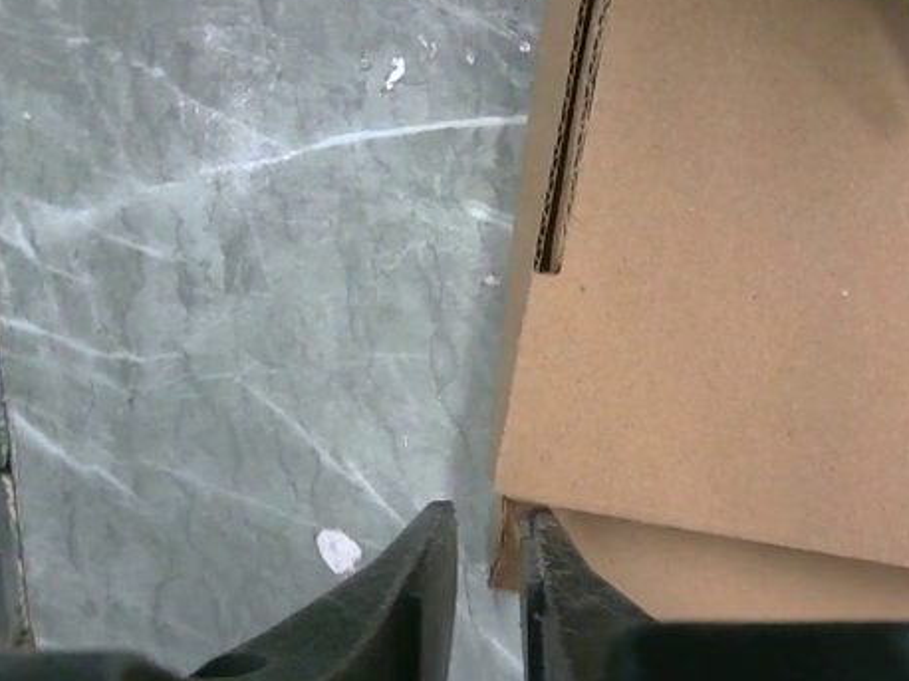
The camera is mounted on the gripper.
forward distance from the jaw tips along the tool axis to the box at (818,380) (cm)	0.9
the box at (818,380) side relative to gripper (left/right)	right
